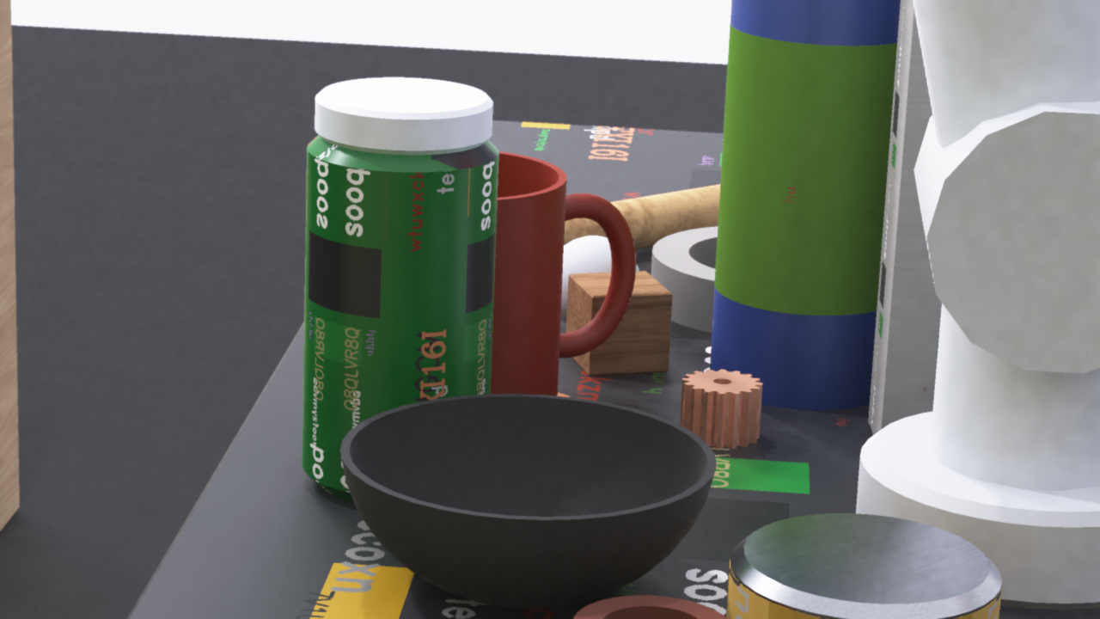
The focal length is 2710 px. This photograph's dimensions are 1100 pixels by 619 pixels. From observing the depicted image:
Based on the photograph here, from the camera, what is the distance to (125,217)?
4.219 meters

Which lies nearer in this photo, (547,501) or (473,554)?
(473,554)

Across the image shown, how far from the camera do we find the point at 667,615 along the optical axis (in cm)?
84.7

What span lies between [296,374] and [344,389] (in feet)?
0.529

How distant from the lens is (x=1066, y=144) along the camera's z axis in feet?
2.853

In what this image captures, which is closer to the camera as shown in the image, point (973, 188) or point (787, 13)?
point (973, 188)

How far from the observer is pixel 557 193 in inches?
40.88

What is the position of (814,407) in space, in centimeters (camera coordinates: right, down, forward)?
(10.7, 4.0, 110.2)

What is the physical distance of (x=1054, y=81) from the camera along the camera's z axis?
34.61 inches

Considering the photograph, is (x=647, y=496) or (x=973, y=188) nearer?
(x=973, y=188)

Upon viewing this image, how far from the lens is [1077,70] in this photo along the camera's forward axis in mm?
880

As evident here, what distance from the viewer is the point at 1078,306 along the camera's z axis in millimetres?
884

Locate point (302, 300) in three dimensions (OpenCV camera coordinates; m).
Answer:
(-0.349, -0.013, 3.821)

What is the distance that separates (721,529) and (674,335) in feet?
0.776

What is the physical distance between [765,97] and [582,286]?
121mm

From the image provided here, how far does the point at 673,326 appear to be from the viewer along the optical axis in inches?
47.59

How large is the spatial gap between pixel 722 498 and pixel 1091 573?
0.502 feet
